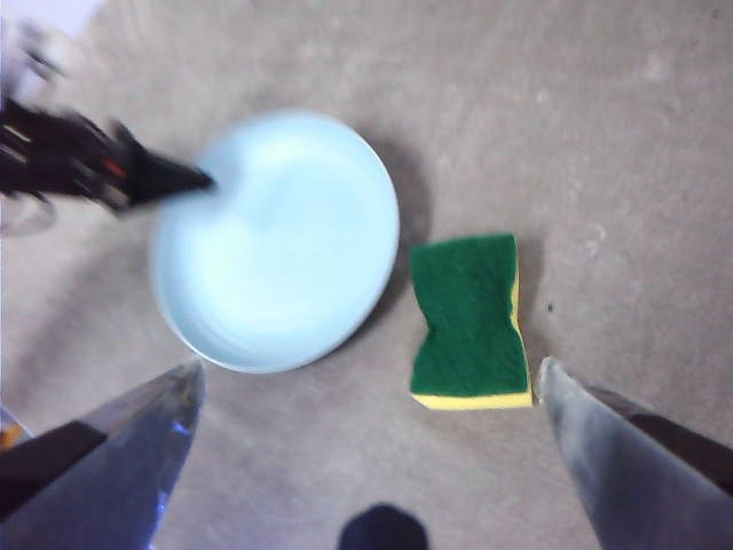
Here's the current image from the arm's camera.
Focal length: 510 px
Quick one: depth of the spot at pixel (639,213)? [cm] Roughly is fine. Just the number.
32
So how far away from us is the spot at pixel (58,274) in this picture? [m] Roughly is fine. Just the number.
0.53
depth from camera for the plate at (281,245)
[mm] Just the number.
418
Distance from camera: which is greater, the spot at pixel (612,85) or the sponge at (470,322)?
spot at pixel (612,85)
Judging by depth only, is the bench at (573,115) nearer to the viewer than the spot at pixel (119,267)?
Yep
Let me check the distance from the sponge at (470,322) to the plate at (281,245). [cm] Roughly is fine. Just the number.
18
